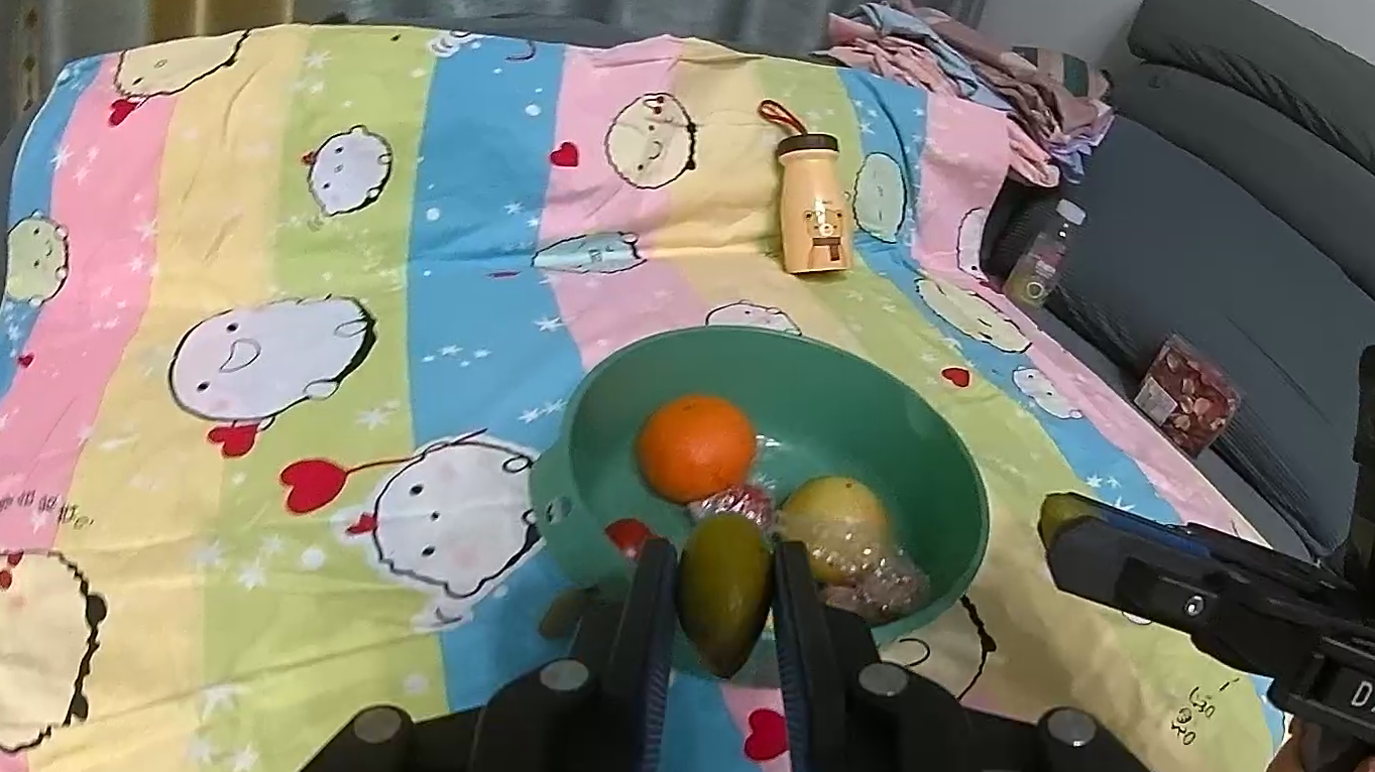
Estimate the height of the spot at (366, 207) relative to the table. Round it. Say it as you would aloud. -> five centimetres
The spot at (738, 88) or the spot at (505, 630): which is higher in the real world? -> the spot at (738, 88)
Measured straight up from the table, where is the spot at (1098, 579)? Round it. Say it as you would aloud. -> seventeen centimetres
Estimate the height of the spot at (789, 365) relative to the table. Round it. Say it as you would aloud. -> six centimetres
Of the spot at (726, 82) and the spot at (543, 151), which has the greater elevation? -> the spot at (726, 82)
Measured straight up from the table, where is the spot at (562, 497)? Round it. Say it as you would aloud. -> seven centimetres
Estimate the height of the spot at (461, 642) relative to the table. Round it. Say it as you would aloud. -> zero centimetres
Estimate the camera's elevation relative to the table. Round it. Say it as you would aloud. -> twenty-six centimetres
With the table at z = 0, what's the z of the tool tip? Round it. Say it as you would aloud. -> fifteen centimetres
